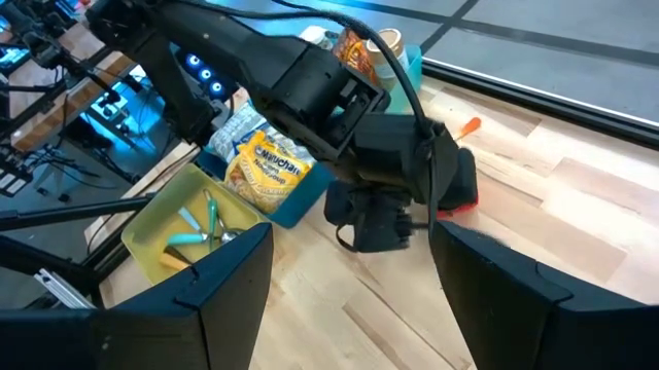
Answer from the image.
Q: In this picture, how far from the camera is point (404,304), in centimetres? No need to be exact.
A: 42 centimetres
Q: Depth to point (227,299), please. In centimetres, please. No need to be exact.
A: 7 centimetres
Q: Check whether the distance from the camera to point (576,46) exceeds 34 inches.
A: yes
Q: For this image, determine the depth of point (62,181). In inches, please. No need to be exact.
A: 81 inches
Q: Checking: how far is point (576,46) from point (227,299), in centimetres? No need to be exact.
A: 201 centimetres
